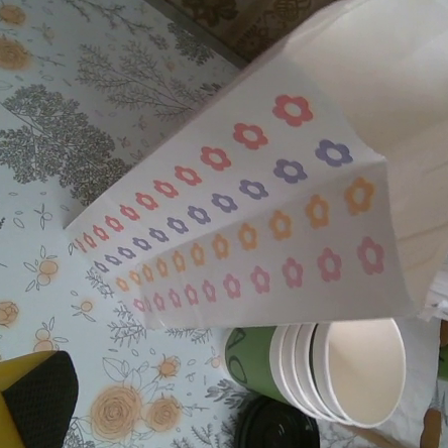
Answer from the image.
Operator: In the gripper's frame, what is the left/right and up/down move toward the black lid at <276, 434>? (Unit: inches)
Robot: 0.6 in to the right, then 11.0 in down.
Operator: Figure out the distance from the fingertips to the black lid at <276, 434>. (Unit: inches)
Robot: 13.2 in.
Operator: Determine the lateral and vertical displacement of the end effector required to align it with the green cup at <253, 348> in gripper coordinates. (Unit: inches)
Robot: 0.3 in to the left, then 6.5 in down.
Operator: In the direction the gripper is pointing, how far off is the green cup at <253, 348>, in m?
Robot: 0.181 m.
